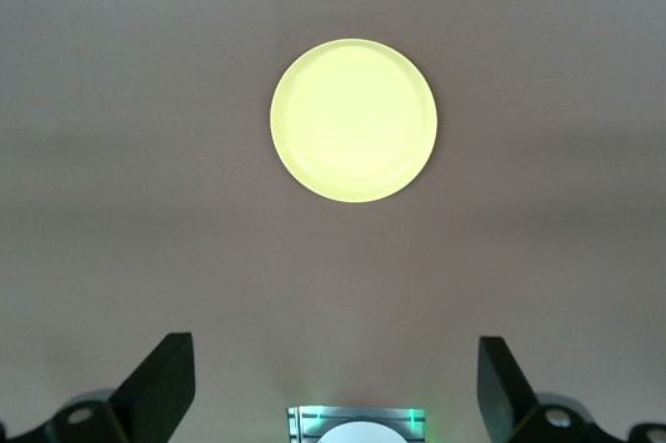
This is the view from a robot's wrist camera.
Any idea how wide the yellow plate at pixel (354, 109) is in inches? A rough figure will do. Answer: 7 in
